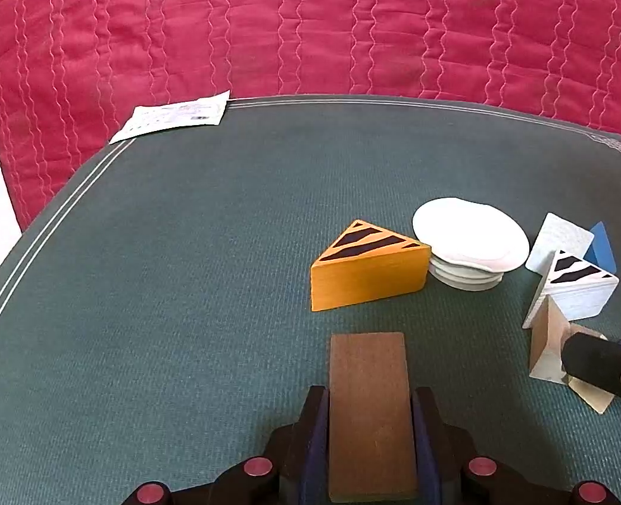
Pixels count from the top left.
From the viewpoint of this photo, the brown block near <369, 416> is 10.6 cm away.
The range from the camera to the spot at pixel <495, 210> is 19.9 cm.
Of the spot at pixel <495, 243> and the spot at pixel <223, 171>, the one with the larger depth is the spot at pixel <223, 171>.
